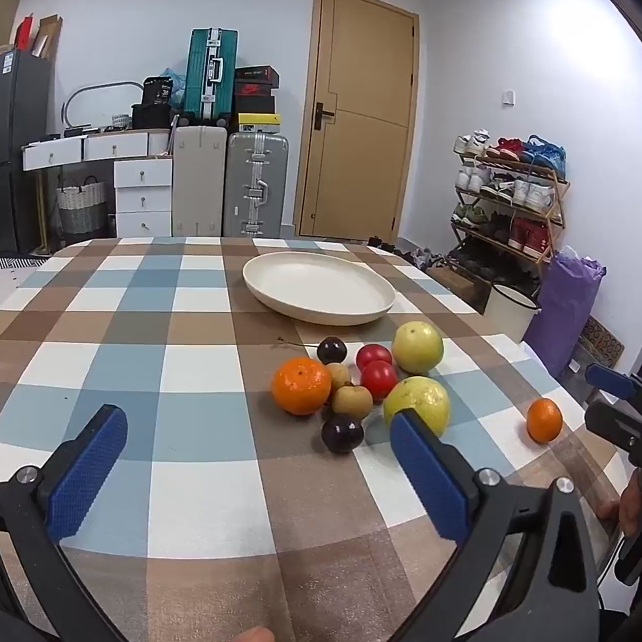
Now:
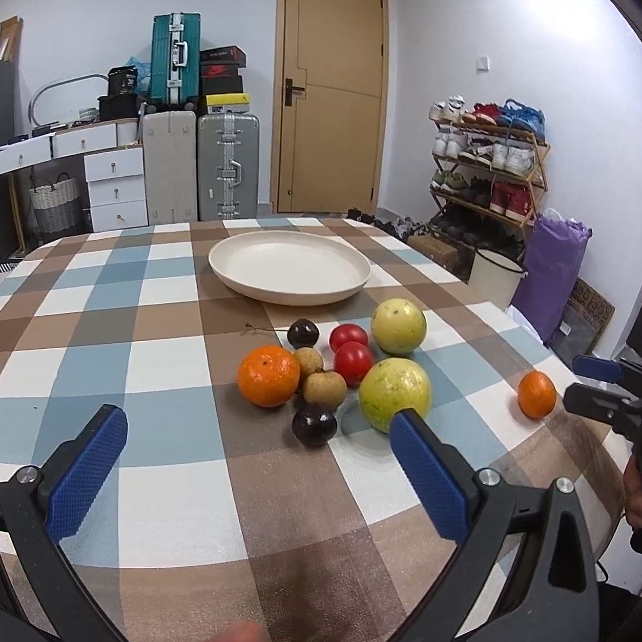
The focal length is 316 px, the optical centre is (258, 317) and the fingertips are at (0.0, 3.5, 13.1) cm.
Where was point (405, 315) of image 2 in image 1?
[423, 335]
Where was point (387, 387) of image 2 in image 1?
[411, 401]
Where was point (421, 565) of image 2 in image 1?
[432, 566]
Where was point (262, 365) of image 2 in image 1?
[298, 375]
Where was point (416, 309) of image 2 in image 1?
[435, 332]
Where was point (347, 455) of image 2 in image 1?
[370, 463]
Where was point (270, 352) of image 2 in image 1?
[305, 363]
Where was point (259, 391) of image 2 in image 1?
[293, 399]
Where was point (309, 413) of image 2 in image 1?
[338, 422]
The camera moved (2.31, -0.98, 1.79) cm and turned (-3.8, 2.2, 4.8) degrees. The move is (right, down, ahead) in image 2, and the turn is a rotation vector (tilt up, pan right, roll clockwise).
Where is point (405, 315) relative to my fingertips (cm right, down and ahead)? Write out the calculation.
Match in image 1: (423, 335)
Lens distortion: too large to triangulate
Estimated depth ≈ 30.2 cm
Right of the camera ≈ 15.2 cm
Down from the camera ≈ -0.2 cm
Offset = (right, down, depth) − fingertips = (15.2, -0.2, 30.2) − (0.0, 3.5, 13.1) = (15.2, -3.7, 17.1) cm
Between the fingers? no
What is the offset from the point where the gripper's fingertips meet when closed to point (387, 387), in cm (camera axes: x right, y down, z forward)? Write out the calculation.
Match in image 1: (411, 401)
Lens distortion: too large to triangulate
Estimated depth ≈ 21.9 cm
Right of the camera ≈ 9.7 cm
Down from the camera ≈ 5.2 cm
Offset = (right, down, depth) − fingertips = (9.7, 5.2, 21.9) − (0.0, 3.5, 13.1) = (9.7, 1.7, 8.8) cm
Between the fingers? no
